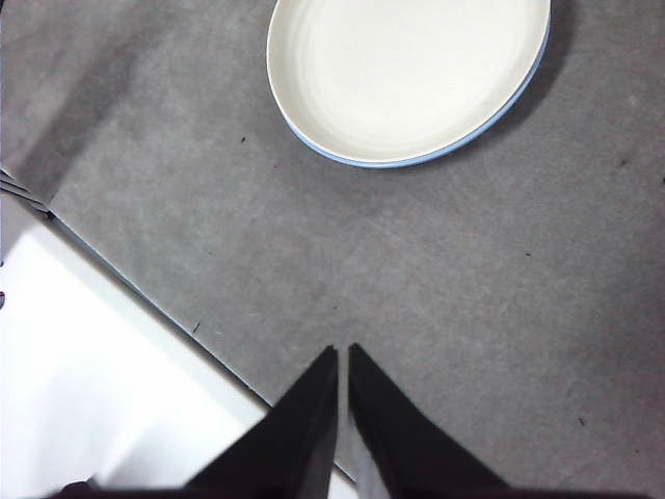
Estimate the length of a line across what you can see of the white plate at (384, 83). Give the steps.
True size ≈ 18.9 cm
Edges: (270, 83), (527, 83)
Size in pixels = 527 − 270 = 257 px
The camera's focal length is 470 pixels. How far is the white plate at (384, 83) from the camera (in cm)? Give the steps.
Distance = focal length × true size / size in pixels = 470 × 18.9 / 257 = 34.6 cm
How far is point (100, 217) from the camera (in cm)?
42.7
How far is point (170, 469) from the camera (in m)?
0.339
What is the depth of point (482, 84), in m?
0.322
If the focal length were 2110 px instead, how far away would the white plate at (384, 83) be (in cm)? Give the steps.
Distance = focal length × true size / size in pixels = 2110 × 18.9 / 257 = 155.2 cm
